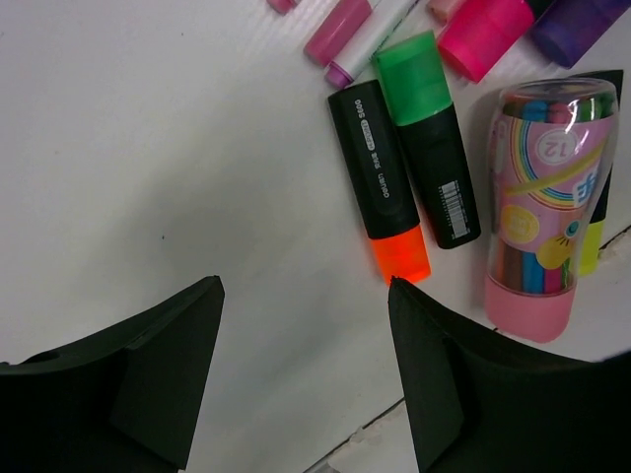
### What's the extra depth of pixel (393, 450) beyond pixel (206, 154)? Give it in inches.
3.4

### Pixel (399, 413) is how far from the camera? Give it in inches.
10.4

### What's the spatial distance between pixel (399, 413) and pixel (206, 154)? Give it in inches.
8.3

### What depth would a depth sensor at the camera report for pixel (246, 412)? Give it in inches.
10.2

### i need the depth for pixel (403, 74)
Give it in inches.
6.5

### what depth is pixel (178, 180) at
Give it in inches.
7.5

